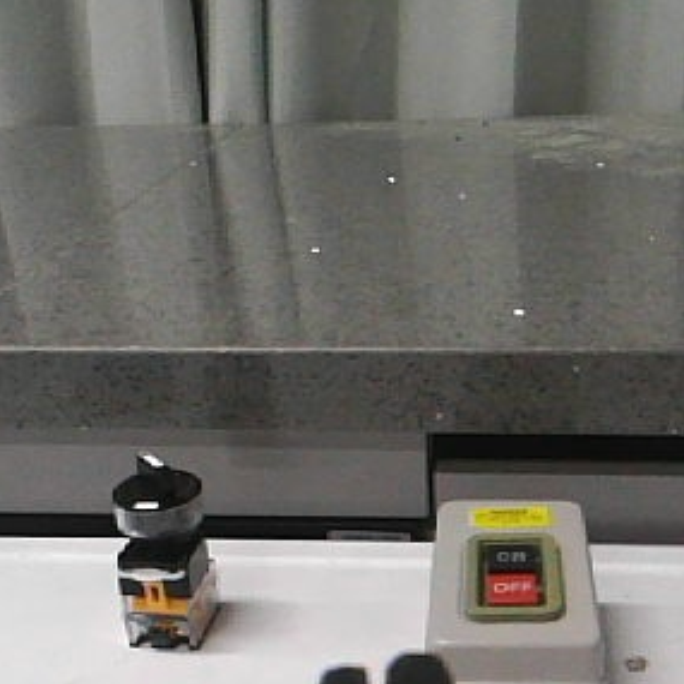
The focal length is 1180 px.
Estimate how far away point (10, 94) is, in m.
1.096
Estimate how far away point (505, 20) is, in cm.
102.2
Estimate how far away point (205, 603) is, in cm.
47.3
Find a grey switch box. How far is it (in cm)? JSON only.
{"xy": [514, 625], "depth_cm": 38.8}
